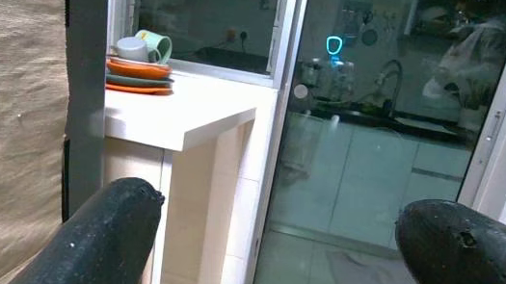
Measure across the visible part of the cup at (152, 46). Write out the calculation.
Physical span ≈ 6.8 cm
Edges: (149, 58), (156, 33)
Apparent span = √((156 - 149)² + (58 - 33)²) = 26 px
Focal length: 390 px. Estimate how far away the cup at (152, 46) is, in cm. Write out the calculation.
Distance from the camera = focal length · physical span / apparent span = 390 · 6.8 / 26 = 102.0 cm
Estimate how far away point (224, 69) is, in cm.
110.9
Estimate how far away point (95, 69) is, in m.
0.480
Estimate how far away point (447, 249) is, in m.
0.079
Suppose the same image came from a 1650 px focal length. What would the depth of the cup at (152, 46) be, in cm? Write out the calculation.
Distance from the camera = focal length · physical span / apparent span = 1650 · 6.8 / 26 = 431.5 cm
